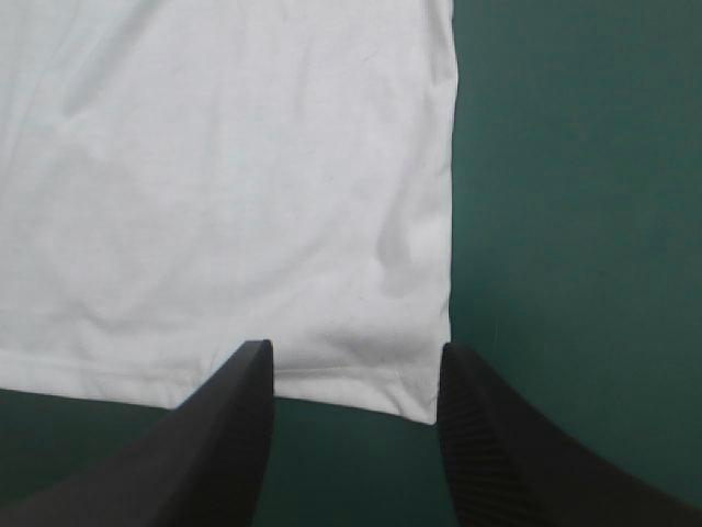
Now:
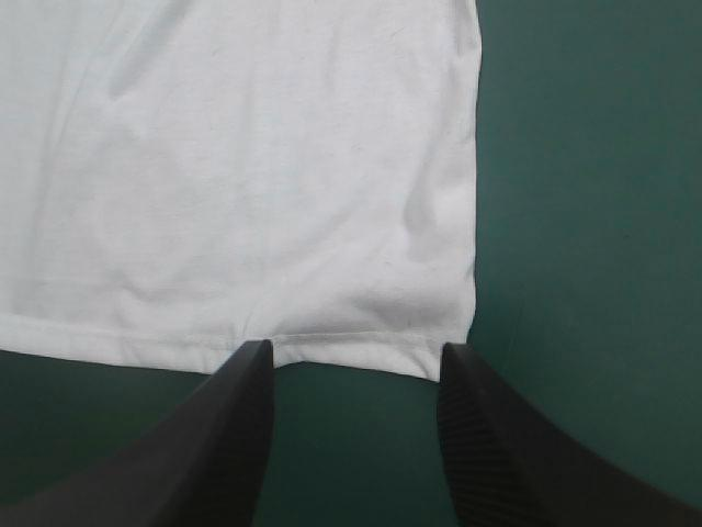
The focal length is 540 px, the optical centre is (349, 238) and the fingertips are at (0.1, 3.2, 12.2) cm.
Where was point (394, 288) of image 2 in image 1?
[367, 324]
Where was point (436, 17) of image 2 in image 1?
[411, 42]
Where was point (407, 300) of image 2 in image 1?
[380, 336]
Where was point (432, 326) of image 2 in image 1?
[405, 363]
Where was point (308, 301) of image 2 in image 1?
[278, 336]
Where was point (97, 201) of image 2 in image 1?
[52, 226]
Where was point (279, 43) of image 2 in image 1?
[246, 63]
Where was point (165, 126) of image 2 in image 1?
[124, 148]
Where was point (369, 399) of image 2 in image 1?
[341, 434]
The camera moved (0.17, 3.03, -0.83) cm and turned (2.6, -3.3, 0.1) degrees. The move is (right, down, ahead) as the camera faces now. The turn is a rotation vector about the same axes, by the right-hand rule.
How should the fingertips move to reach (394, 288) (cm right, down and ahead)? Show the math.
In image 1: (367, 324)
Lens distortion: small
Without the rotation = (367, 324) rotated by (-2.6, 3.3, -0.1) degrees = (399, 350)
Shift in y = 350 − 288 = 62 px
Pixels from centre = 350 − 238 = 112 px
Depth = (focal length × move down − pixels from centre × move ahead) ÷ shift = (540 × 3.03 − 112 × (-0.83)) ÷ 62 = (1636.2 − (-92.96)) ÷ 62 = 1729.16 ÷ 62 = 27.9 cm
Right of the camera = (x − centre x) × depth ÷ focal length = (394 − 349) × 27.9 ÷ 540 = 2.3 cm
Down from the camera = (y − centre y) × depth ÷ focal length = (288 − 238) × 27.9 ÷ 540 = 2.6 cm
Offset = (right, down, depth) − fingertips = (2.3, 2.6, 27.9) − (0.1, 3.2, 12.2) = (2.2, -0.6, 15.7) cm
If I closed now, would that point be between the fingertips? no
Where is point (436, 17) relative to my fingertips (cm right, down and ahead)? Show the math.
In image 1: (411, 42)
Lens distortion: small
Without the rotation = (411, 42) rotated by (-2.6, 3.3, -0.1) degrees = (441, 68)
Shift in y = 68 − 17 = 51 px
Pixels from centre = 68 − 238 = -170 px
Depth = (focal length × move down − pixels from centre × move ahead) ÷ shift = (540 × 3.03 − (-170) × (-0.83)) ÷ 51 = (1636.2 − 141.1) ÷ 51 = 1495.1 ÷ 51 = 29.3 cm
Right of the camera ≈ 4.6 cm
Down from the camera ≈ -11.9 cm
Offset = (right, down, depth) − fingertips = (4.6, -11.9, 29.3) − (0.1, 3.2, 12.2) = (4.5, -15.1, 17.1) cm
If I closed now, would that point be between the fingertips? no
